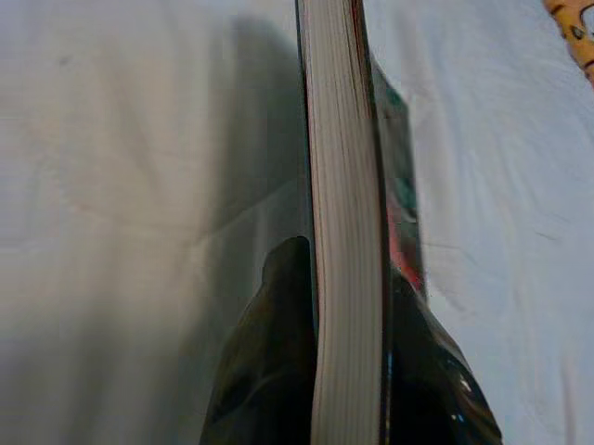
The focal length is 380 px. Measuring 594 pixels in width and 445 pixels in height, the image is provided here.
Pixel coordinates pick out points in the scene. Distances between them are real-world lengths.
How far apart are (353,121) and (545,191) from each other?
27.8 cm

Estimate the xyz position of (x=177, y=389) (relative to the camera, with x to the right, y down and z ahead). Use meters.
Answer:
(-0.038, 0.051, 0.115)

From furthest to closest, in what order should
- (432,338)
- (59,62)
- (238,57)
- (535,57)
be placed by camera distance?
(535,57) → (238,57) → (59,62) → (432,338)

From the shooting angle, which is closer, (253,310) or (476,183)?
(253,310)

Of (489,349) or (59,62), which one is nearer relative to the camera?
(59,62)

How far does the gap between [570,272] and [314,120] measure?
0.27 metres

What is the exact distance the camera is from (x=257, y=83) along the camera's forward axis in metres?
0.17

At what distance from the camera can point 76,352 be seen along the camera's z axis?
4.11 inches

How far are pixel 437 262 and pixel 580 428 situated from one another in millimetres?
139

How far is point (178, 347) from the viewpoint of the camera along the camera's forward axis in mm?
119

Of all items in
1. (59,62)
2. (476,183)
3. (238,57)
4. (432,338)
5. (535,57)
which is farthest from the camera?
(535,57)

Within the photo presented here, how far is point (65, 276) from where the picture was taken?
0.11 meters

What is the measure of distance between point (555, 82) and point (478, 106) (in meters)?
0.17

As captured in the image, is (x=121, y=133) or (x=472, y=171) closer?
(x=121, y=133)

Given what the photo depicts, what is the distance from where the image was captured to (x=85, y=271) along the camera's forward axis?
0.367ft

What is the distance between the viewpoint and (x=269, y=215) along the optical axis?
14.9 centimetres

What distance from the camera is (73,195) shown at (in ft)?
0.38

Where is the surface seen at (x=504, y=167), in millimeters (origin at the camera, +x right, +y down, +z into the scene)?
(148, -42, 264)

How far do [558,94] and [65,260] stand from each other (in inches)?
17.26

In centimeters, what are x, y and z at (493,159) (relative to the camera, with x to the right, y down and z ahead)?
(13.7, -4.6, 26.0)

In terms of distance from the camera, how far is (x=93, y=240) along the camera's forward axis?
0.12 metres

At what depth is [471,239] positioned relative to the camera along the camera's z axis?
0.709 feet

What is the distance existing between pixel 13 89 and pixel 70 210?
0.149ft
